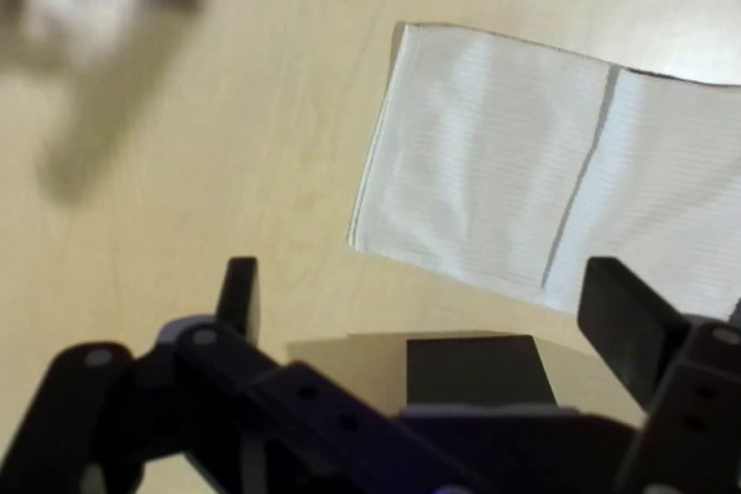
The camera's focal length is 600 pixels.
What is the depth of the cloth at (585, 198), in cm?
52.0
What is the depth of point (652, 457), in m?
0.075
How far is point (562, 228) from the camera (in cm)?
51.9
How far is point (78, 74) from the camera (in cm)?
56.6
